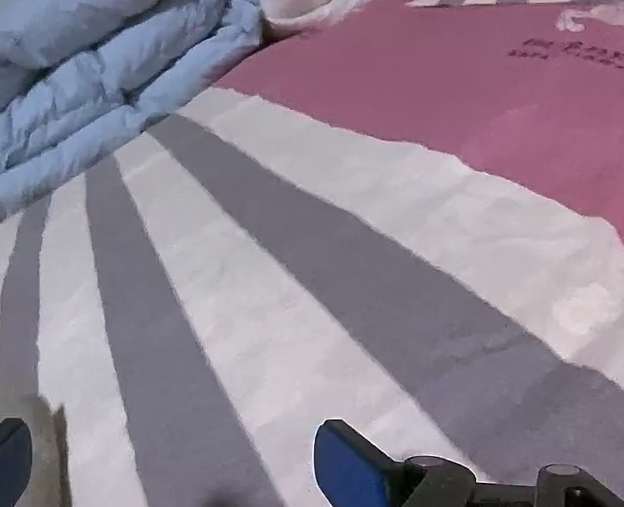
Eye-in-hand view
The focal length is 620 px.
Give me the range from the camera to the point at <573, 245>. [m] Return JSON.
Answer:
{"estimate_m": 0.236}
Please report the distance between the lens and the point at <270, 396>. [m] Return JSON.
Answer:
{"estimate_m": 0.242}
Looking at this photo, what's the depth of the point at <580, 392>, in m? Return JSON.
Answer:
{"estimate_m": 0.179}
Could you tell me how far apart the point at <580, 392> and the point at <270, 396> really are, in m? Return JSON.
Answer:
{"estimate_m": 0.120}
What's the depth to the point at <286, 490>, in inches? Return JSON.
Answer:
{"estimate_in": 7.8}
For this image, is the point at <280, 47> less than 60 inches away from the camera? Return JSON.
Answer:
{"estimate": true}
